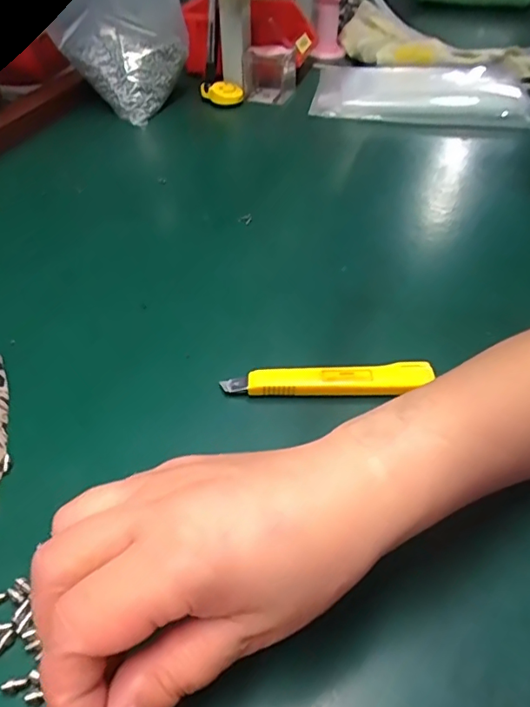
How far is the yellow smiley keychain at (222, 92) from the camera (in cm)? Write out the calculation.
Edges: (200, 93), (244, 94)
Actual size ≈ 5.8 cm
Apparent size = √((244 − 200)² + (94 − 93)²) = 44 px
Focal length ≈ 530 px
Distance from the camera = focal length × actual size / apparent size = 530 × 5.8 / 44 = 69.9 cm
